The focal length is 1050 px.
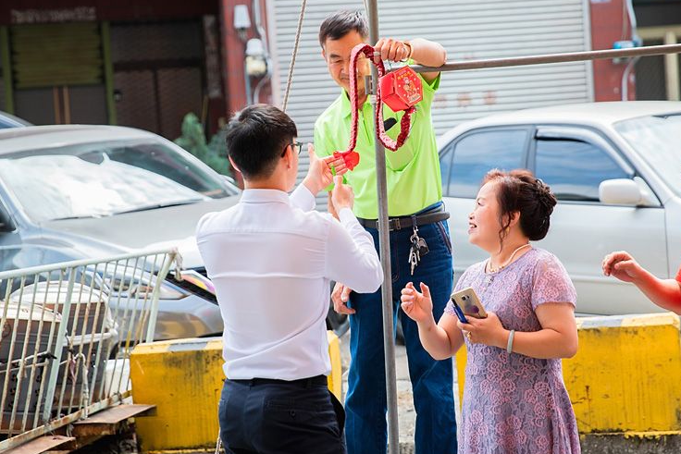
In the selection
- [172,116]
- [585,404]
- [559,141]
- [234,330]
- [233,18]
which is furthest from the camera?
[172,116]

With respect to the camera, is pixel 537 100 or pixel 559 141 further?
pixel 537 100

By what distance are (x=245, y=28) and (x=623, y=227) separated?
8.24 meters

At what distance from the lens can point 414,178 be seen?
3950 millimetres

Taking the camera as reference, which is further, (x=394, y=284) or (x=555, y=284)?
(x=394, y=284)

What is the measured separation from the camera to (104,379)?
5.37m

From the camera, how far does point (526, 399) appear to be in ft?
10.4

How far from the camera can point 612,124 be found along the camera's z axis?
703 centimetres

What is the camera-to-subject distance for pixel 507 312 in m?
3.18

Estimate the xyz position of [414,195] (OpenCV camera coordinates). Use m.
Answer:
(0.28, -0.12, 3.95)

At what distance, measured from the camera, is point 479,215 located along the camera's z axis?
3.24 meters

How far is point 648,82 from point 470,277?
14.3 meters

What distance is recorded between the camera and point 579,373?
16.0 feet

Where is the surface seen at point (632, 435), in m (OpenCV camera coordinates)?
(1.36, 0.97, 4.85)

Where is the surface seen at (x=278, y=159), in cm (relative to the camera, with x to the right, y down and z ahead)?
(-18, -20, 305)

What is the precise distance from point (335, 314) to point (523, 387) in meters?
3.59

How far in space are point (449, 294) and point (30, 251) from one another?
3.49 metres

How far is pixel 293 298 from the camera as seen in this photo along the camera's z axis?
9.97 feet

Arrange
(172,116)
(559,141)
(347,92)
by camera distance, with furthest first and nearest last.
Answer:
(172,116)
(559,141)
(347,92)

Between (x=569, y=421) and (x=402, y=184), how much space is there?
1150 mm

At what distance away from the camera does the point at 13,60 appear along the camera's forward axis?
643 inches

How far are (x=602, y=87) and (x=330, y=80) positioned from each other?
3761 mm

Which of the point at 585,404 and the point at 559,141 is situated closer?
the point at 585,404
